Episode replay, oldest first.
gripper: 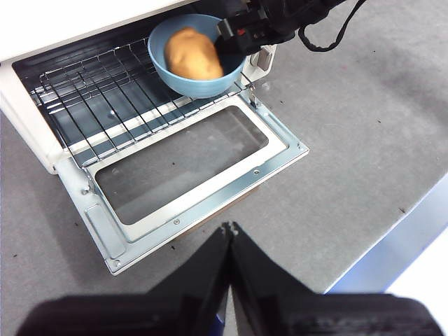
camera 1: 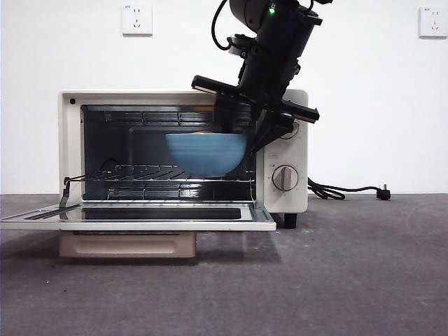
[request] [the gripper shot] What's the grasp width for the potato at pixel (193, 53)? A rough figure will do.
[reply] 6cm
